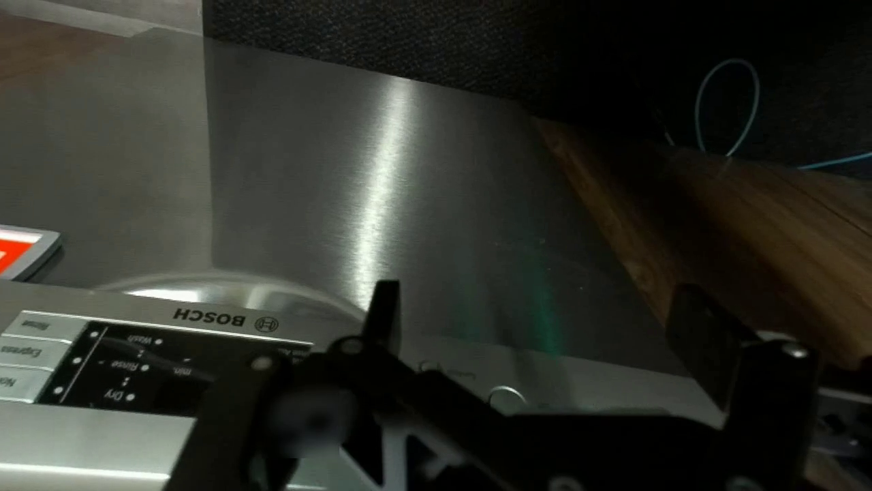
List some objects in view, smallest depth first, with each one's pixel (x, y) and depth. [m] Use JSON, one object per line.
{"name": "red and white sign", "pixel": [13, 245], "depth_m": 0.281}
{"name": "silver Bosch dishwasher", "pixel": [208, 202], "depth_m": 0.384}

